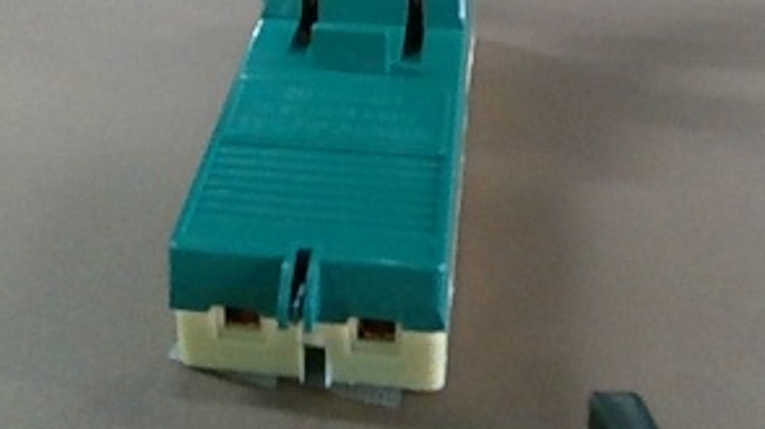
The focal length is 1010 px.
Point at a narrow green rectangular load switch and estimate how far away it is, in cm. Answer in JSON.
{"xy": [316, 240], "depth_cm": 15.6}
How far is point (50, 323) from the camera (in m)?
0.178
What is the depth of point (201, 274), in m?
0.156
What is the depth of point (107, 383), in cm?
16.7
